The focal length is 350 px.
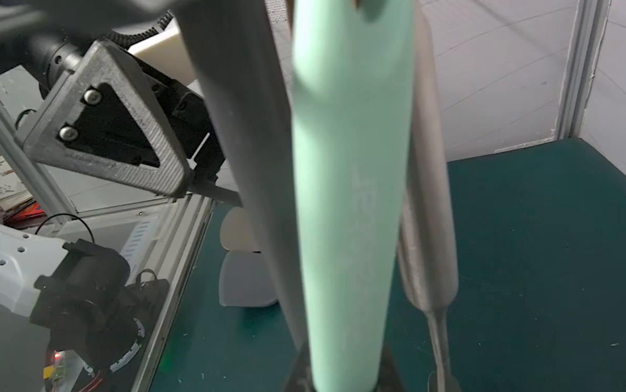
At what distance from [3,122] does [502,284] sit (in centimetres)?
85.0

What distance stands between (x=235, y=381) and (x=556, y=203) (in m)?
0.532

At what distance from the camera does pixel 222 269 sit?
54.5 centimetres

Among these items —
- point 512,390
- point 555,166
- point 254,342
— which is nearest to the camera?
point 512,390

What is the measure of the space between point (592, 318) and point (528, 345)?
8.8 cm

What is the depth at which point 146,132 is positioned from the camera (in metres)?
0.175

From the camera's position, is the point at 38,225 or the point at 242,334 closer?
the point at 242,334

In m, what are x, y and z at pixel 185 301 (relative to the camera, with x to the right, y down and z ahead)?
(-0.187, 0.143, 0.554)

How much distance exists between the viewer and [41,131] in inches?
6.99

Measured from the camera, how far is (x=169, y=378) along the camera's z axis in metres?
0.467

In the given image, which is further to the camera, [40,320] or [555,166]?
[555,166]

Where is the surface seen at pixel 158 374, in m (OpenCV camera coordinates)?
(-0.189, 0.204, 0.475)

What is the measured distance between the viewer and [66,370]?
48.9 cm

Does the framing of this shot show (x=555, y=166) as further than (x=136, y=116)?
Yes

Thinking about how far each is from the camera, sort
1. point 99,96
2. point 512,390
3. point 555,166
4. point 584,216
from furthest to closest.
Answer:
point 555,166 > point 584,216 > point 512,390 > point 99,96

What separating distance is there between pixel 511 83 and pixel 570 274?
0.327m

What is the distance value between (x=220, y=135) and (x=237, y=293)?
0.457 meters

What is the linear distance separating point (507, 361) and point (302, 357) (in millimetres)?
410

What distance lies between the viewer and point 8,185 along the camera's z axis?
86.3cm

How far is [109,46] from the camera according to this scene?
6.75 inches

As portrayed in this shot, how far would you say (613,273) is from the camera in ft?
1.444

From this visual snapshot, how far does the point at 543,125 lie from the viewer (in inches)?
25.67

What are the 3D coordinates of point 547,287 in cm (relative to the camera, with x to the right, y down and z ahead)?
(30.5, 11.0, 44.7)
